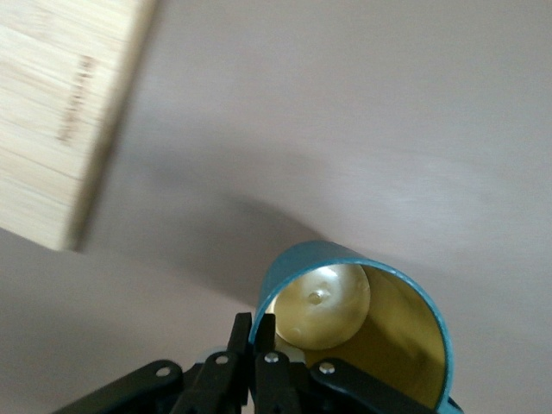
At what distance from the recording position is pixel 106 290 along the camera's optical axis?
285 millimetres

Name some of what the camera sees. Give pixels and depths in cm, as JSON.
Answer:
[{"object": "round teal cup", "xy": [363, 332], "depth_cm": 20.5}]

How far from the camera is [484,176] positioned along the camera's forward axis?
0.246m

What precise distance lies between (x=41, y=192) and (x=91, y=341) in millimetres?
134

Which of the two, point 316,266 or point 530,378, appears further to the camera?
point 530,378

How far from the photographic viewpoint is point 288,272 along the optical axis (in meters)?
0.141

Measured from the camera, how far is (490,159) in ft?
0.802

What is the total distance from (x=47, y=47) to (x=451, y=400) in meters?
0.355

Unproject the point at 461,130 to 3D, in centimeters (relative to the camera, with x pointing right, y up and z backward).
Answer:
(13.5, 5.7, -24.4)

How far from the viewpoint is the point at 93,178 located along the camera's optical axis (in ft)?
0.883

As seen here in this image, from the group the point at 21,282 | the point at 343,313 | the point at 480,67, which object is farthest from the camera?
the point at 21,282

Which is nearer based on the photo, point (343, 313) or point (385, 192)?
point (343, 313)

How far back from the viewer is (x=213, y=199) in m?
0.268

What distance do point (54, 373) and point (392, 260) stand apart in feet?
1.022

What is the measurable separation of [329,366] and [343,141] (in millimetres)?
181

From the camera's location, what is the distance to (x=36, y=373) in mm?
299

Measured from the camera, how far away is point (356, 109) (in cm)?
25.0

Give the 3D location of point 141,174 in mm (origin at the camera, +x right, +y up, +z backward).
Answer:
(-111, 27, -271)
